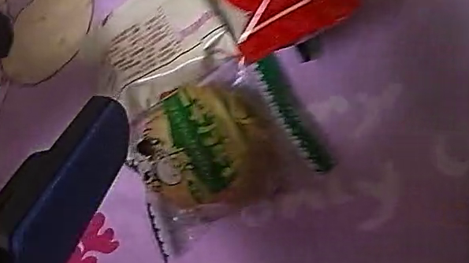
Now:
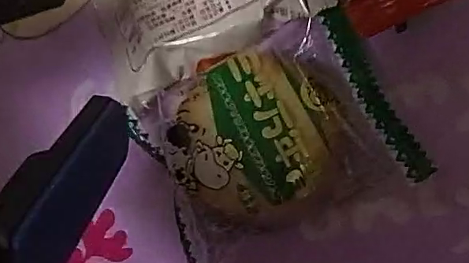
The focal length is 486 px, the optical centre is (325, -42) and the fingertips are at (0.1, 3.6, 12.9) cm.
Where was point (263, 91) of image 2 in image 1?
[204, 111]
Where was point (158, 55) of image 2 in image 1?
[130, 90]
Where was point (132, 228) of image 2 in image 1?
[117, 225]
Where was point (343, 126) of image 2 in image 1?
[263, 135]
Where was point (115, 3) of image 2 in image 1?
[96, 53]
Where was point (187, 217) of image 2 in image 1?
[156, 210]
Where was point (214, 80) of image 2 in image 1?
[169, 105]
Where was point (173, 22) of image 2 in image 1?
[139, 65]
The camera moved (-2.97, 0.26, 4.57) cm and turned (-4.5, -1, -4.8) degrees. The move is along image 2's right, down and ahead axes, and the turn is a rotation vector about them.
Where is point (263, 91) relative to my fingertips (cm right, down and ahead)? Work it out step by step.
In image 1: (204, 111)
Lens distortion: too large to triangulate
Estimated depth ≈ 13.4 cm
Right of the camera ≈ -1.8 cm
Down from the camera ≈ 3.8 cm
From the fingertips = (right, down, depth) - fingertips = (-1.8, 3.8, 13.4) - (0.1, 3.6, 12.9) = (-1.9, 0.2, 0.5) cm
Is that point where the fingertips would close? yes
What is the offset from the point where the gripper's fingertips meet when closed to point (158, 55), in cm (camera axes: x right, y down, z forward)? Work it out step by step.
In image 1: (130, 90)
Lens distortion: too large to triangulate
Estimated depth ≈ 14.6 cm
Right of the camera ≈ -5.3 cm
Down from the camera ≈ 3.1 cm
From the fingertips = (right, down, depth) - fingertips = (-5.3, 3.1, 14.6) - (0.1, 3.6, 12.9) = (-5.4, -0.5, 1.7) cm
Is that point where the fingertips would close? no
